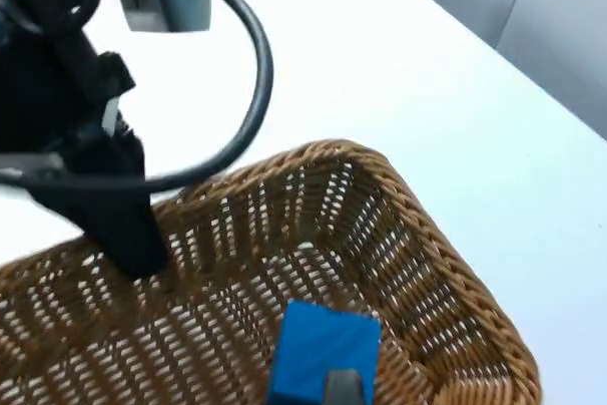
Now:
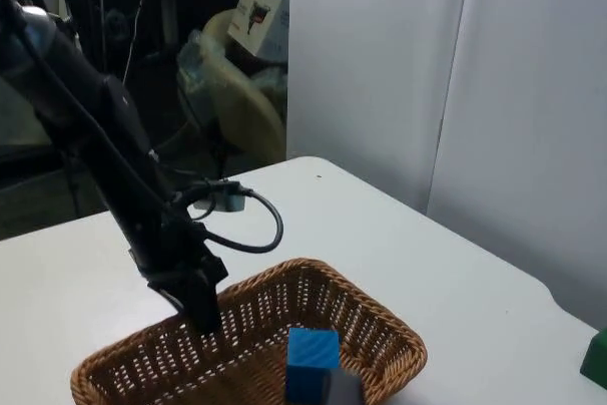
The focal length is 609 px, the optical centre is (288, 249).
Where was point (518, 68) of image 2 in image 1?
out of view
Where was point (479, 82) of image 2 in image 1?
out of view
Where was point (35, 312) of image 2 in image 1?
out of view
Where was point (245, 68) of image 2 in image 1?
out of view
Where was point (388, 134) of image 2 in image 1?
out of view
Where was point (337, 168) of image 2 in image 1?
out of view
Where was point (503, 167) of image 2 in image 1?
out of view
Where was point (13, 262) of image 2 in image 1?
out of view
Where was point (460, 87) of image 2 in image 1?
out of view
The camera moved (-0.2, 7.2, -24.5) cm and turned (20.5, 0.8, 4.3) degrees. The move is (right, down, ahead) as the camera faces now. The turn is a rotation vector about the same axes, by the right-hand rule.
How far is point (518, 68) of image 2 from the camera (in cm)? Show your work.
In image 1: out of view, so can't triangulate
Depth by eye: about 79.7 cm
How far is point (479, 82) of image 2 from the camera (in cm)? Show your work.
In image 1: out of view, so can't triangulate
Depth by eye: about 85.4 cm
